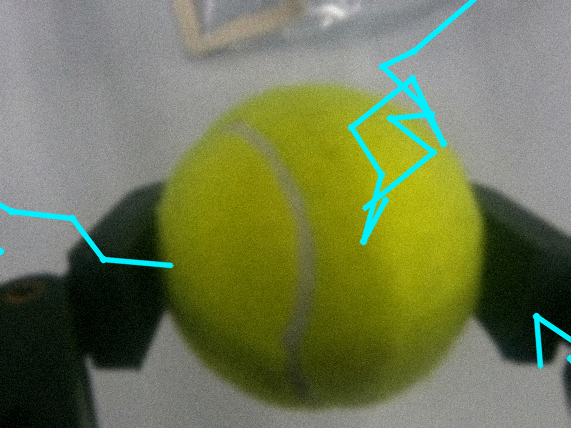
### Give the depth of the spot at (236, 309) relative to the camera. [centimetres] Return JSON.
{"answer_cm": 6.8}

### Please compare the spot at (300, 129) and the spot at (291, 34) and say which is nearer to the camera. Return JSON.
{"answer": "spot at (300, 129)"}

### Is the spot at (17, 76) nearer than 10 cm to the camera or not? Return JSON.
{"answer": false}

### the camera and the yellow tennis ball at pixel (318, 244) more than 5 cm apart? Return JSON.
{"answer": true}

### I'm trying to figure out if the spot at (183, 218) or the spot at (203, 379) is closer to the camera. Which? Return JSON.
{"answer": "spot at (183, 218)"}

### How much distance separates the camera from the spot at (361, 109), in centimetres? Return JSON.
{"answer_cm": 7.8}

